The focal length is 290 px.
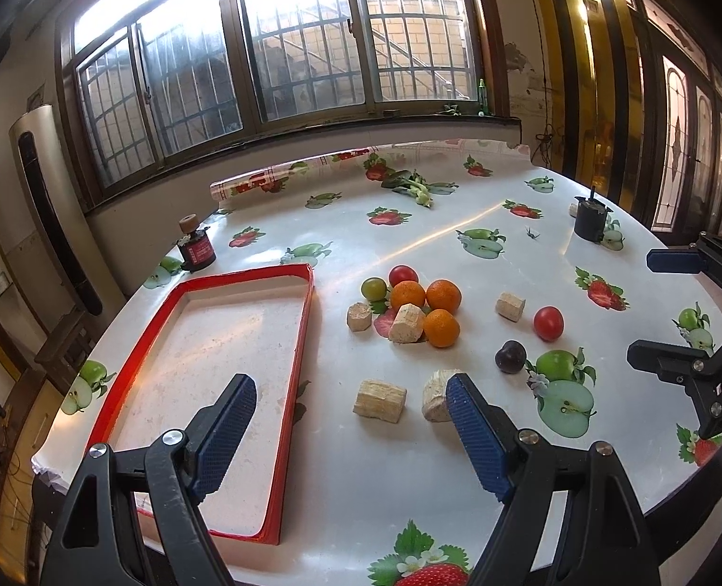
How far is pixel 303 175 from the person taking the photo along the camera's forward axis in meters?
0.678

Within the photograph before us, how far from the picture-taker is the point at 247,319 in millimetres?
322

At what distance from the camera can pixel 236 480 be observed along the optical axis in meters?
0.171

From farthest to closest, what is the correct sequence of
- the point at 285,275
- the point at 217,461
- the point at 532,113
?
the point at 532,113 → the point at 285,275 → the point at 217,461

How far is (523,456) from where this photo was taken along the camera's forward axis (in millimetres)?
64

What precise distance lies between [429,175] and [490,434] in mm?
698

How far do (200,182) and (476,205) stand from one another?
1.462m

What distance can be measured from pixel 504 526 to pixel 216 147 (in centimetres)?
178.5

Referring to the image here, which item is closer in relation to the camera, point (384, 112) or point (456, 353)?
point (456, 353)

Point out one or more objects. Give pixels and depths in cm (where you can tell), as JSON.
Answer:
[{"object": "red label", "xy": [197, 247], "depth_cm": 43.4}, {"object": "red tray", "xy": [299, 367]}, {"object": "table", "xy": [412, 486], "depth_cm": 16.4}, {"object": "green tomato", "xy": [373, 288], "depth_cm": 31.6}, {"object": "red tomato", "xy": [403, 275], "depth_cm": 31.4}, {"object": "pale wood block", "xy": [438, 397], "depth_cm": 18.8}]

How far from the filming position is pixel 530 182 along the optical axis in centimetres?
60.7

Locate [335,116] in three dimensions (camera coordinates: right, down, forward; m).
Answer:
(-0.123, -0.919, 1.314)

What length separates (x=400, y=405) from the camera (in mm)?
198

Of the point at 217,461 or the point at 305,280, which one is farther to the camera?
the point at 305,280

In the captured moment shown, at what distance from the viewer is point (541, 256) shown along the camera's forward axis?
0.356 metres

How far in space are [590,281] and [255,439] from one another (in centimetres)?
42.6

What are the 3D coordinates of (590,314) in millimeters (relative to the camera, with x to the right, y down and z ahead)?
(264, 23, 258)

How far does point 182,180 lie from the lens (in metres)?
1.336
